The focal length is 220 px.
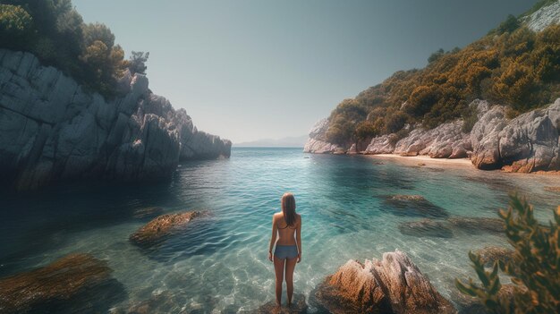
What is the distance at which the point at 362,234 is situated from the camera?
12.3 m

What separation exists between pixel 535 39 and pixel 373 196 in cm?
6033

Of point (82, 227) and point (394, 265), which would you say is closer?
point (394, 265)

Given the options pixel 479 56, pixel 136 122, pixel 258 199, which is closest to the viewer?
pixel 258 199

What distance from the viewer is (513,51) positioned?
50.4 meters

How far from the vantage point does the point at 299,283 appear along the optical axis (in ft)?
26.5

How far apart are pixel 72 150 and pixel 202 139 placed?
4138cm

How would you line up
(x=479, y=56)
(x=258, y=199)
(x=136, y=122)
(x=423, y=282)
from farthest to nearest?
(x=479, y=56) → (x=136, y=122) → (x=258, y=199) → (x=423, y=282)

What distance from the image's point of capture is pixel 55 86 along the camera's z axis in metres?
23.7

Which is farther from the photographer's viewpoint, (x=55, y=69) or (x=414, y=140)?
(x=414, y=140)

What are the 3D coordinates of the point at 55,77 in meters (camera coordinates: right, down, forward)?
(-24.28, -8.59, 23.77)

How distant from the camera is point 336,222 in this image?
47.2 feet

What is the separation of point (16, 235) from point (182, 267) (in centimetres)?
1110

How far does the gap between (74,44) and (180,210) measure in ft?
93.7

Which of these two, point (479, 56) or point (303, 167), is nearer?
point (303, 167)

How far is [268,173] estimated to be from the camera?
37938 mm

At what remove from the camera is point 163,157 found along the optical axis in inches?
1208

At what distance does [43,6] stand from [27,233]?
95.7ft

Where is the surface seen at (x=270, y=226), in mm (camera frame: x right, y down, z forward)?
(-588, 4370, 13789)

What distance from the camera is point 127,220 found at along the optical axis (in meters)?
14.8

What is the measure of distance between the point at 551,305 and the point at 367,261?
472 cm

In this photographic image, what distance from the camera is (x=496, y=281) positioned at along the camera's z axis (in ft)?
10.5

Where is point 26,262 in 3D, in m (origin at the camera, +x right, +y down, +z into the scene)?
(-10.92, 4.55, 9.48)
